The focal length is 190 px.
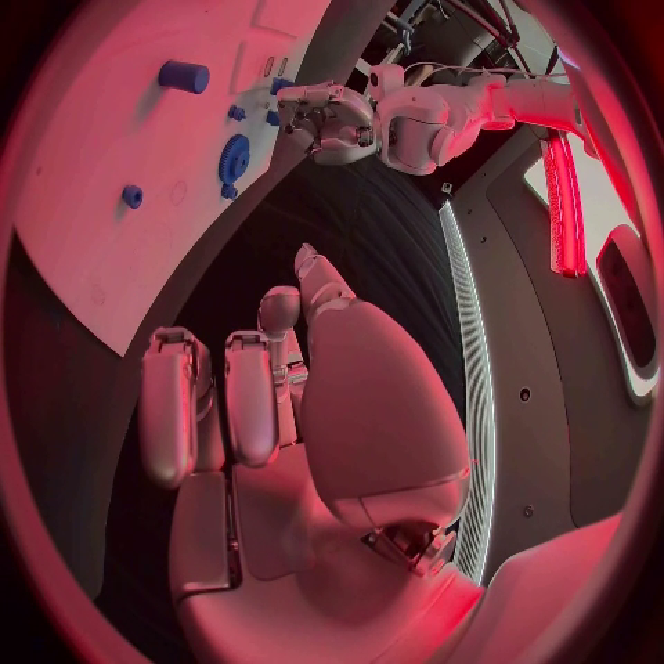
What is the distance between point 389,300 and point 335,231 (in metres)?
0.41

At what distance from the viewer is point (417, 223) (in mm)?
1666

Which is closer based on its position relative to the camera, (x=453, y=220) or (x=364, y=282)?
(x=364, y=282)

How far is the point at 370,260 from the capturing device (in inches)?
39.27

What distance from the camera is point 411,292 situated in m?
1.13

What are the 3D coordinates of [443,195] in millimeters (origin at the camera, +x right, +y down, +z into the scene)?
(1983, -1854, 2475)

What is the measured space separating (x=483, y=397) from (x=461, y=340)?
46.3 centimetres

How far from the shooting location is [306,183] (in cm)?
94.9

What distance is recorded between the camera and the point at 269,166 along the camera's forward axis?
329 mm

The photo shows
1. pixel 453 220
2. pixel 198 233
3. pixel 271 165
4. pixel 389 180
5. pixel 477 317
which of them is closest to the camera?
pixel 198 233

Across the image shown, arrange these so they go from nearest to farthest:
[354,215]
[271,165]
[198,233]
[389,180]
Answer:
[198,233], [271,165], [354,215], [389,180]

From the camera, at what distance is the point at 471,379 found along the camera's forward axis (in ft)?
3.82

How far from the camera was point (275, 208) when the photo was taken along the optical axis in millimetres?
772

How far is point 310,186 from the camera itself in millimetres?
959

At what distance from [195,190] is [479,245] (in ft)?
7.93

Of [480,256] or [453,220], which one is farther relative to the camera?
[453,220]

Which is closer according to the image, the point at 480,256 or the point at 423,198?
the point at 480,256

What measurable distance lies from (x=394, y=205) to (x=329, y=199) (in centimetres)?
85.5

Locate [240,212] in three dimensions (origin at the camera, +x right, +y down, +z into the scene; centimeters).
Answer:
(-18.0, -19.9, 33.3)

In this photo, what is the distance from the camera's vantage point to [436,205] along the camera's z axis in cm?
261.4

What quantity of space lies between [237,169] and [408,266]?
1.26 metres

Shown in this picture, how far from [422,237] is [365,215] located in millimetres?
825

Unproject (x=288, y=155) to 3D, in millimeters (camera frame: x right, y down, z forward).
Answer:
(-102, -375, 404)
